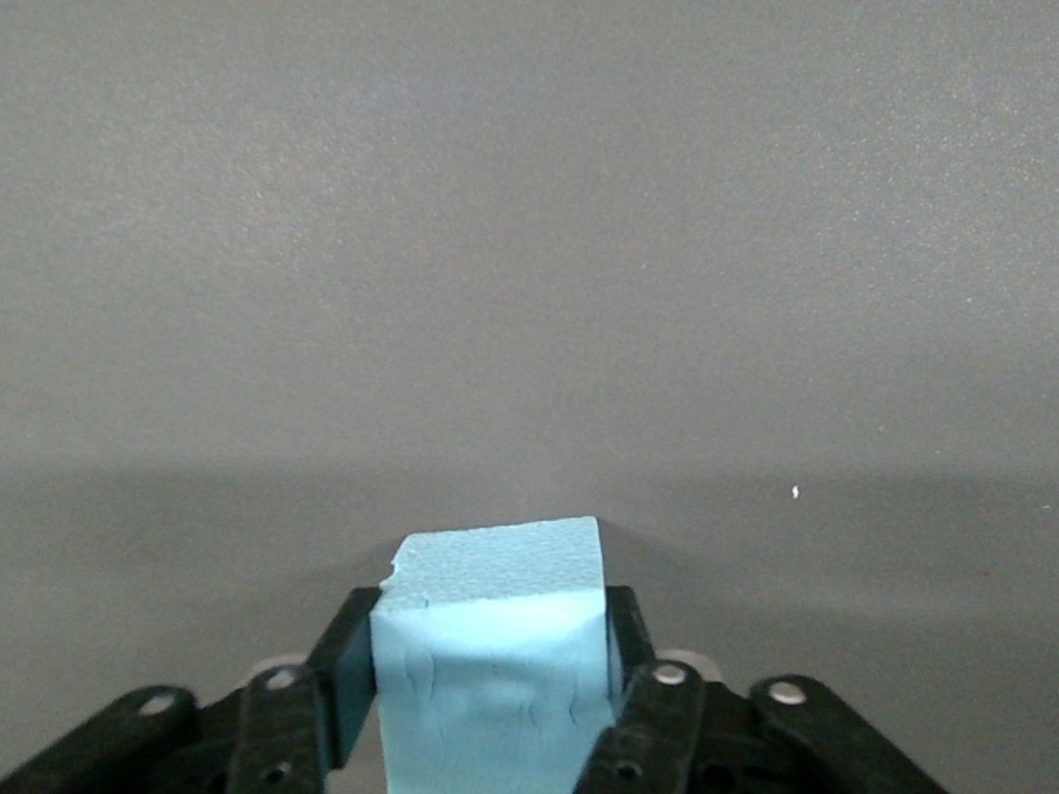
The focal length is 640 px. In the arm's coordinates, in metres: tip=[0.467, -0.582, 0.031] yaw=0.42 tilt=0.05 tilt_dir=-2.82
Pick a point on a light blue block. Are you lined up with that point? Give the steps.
Light blue block: pixel (493, 664)
Spot straight below the gripper: (494, 646)
Error right in the picture ≈ 0.002 m
Error up in the picture ≈ 0.005 m, after correcting for the viewing angle (in raw pixels, the point is below the landing spot)
Picture right, in the arm's axes = (cos(yaw), sin(yaw)) = (cos(0.42), sin(0.42)) = (0.913, 0.408)
Picture up, in the arm's axes = (-sin(yaw), cos(yaw)) = (-0.408, 0.913)
Move = error right × picture right + error up × picture up = 0.002 × (0.913, 0.408) + 0.005 × (-0.408, 0.913) = (0.000, 0.005) m
Target = tip + move = (0.467, -0.582) + (0.000, 0.005) = (0.467, -0.577) m
Distance to move = √(0.000² + 0.005²) = 0.005 m
Lined up (within 0.02 m)? 0.005 < 0.02, so yes
